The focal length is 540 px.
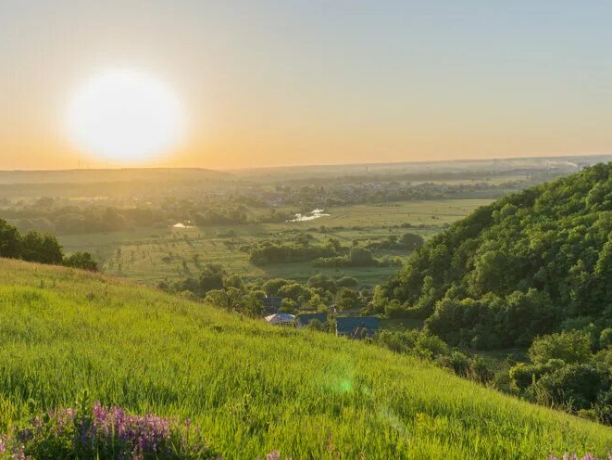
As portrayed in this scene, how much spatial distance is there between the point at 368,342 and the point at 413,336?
38378 millimetres

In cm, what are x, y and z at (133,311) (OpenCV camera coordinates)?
(-395, 187, 1193)

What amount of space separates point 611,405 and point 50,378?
32.1m

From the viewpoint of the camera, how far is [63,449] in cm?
331

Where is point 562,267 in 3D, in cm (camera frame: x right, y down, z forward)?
(3217, 506, 7260)

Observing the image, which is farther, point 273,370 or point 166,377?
point 273,370

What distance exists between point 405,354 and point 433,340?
3716 cm

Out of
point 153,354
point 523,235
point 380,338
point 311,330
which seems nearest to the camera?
point 153,354

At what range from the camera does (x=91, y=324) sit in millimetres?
9299

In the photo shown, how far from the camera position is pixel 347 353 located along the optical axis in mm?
11493

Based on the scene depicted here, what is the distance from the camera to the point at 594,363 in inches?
1658

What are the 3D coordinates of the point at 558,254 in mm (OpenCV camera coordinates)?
(32245, 3468, 73911)

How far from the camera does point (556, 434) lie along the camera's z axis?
21.1 ft

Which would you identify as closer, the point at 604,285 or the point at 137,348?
the point at 137,348

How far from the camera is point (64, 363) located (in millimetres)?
5805

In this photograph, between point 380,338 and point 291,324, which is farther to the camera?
point 380,338

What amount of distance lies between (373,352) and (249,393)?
8.11 meters

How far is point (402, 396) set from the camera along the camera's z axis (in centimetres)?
733

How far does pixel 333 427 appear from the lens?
4.89 meters

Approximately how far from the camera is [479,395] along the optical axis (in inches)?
363

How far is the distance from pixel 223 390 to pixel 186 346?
107 inches

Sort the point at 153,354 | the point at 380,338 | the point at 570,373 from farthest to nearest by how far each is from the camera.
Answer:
the point at 380,338 > the point at 570,373 > the point at 153,354

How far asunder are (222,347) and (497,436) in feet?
15.5
